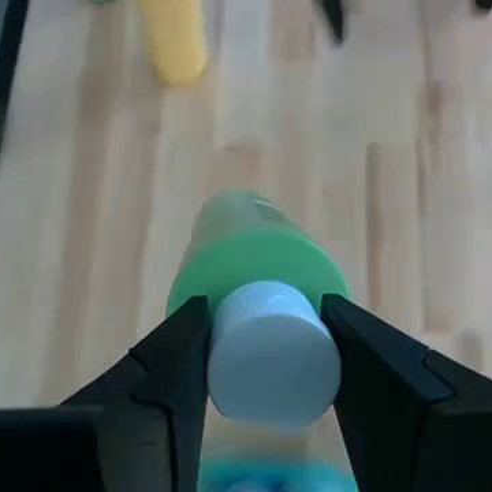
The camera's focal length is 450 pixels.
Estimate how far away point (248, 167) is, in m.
0.377
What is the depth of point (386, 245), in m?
0.358
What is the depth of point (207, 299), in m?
0.102
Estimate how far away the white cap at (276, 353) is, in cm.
9.6
